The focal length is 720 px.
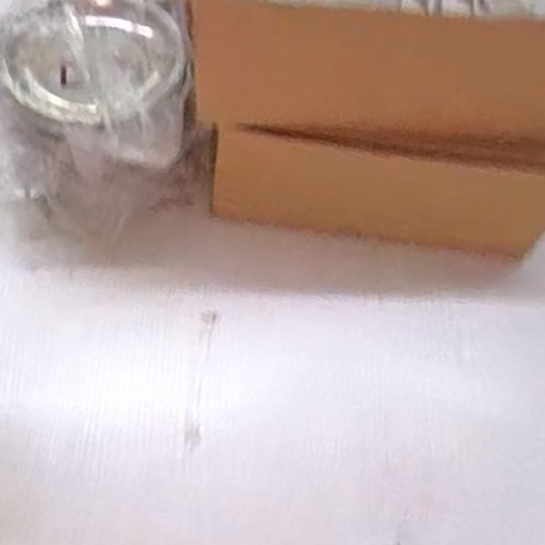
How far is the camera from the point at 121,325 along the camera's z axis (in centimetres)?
56.1

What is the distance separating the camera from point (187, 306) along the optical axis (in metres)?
0.568

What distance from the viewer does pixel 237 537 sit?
0.495 m

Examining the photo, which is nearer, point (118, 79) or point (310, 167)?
point (118, 79)

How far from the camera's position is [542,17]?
41.0cm

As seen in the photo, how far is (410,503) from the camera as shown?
0.514 metres

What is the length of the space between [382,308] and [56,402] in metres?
0.261

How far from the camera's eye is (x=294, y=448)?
522 mm

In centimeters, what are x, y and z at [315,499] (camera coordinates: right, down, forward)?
(2.9, 15.7, 51.0)

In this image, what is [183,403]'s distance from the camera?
0.536 metres

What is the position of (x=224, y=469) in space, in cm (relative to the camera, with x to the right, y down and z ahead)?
(-3.4, 13.8, 51.4)

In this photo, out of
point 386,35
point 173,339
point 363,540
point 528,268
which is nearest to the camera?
point 386,35

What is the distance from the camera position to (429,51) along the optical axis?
0.456m

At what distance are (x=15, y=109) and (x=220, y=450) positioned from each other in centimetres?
28.1

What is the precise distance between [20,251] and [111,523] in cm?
22.5

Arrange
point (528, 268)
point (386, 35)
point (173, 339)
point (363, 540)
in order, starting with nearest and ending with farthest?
point (386, 35)
point (363, 540)
point (173, 339)
point (528, 268)

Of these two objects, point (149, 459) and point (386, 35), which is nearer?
point (386, 35)

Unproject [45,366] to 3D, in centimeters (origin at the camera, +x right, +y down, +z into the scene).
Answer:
(-17.2, 7.1, 53.9)

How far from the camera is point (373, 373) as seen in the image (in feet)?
1.786

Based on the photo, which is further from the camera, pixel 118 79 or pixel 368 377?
pixel 368 377

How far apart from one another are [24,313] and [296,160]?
244 millimetres

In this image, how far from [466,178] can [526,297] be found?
15.3 centimetres

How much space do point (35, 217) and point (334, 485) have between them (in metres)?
0.310
